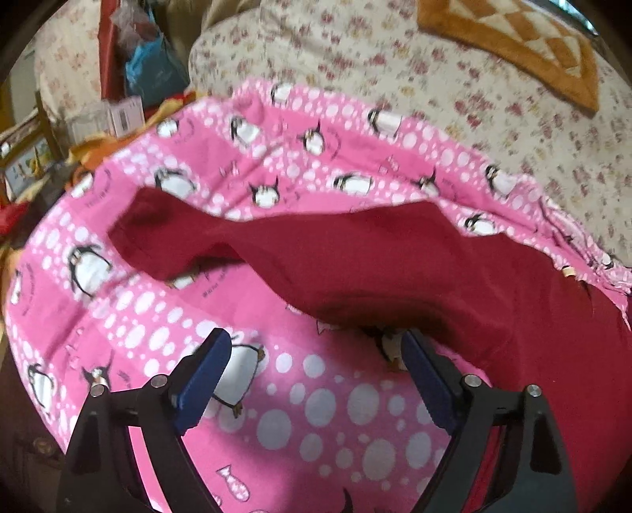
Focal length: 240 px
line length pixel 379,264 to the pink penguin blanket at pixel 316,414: 114 mm
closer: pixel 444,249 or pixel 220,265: Pixel 444,249
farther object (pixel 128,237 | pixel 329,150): Pixel 329,150
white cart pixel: No white cart in view
